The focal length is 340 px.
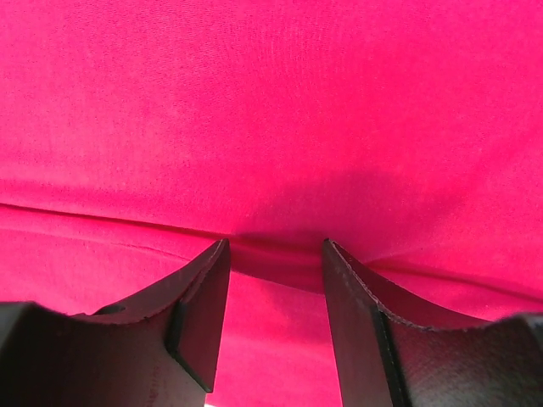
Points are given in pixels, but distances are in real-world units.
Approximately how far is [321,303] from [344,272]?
5.9 cm

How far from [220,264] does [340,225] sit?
0.052 metres

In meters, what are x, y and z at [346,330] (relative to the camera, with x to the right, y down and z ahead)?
(0.020, 0.036, 0.098)

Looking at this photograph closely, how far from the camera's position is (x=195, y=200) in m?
0.150

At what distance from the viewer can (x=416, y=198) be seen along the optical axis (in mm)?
130

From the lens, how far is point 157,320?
6.3 centimetres

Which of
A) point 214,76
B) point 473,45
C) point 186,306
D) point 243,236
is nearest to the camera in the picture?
point 186,306

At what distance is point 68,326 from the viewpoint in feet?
0.135

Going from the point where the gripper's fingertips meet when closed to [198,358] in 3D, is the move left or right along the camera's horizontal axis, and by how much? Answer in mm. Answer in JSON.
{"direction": "left", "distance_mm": 21}

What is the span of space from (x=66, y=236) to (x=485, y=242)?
7.84 inches

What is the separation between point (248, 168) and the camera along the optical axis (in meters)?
0.140

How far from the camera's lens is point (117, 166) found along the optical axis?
15.3 cm

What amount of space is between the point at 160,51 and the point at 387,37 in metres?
0.086

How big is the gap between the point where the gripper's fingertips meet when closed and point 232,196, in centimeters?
3.0

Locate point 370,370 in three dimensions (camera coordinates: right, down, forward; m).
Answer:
(0.020, 0.036, 0.074)

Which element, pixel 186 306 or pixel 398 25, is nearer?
pixel 186 306

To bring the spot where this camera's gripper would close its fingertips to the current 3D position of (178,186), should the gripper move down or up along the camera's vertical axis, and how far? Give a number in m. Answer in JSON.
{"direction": "up", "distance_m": 0.028}

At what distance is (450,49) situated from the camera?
0.109 metres

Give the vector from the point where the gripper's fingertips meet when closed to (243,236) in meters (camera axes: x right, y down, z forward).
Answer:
(-0.014, -0.005, 0.003)

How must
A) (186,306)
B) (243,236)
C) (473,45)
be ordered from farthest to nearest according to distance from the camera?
(243,236)
(473,45)
(186,306)

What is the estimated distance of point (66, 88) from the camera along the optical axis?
0.146 meters

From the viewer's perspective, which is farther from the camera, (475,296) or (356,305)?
(475,296)

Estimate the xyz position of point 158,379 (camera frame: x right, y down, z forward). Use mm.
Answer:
(-23, 33, 63)

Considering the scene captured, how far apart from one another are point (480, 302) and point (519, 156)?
0.063 m

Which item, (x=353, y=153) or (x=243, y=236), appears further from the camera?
(x=243, y=236)

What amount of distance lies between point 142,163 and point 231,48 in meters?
0.064

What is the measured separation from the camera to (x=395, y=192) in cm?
13.1
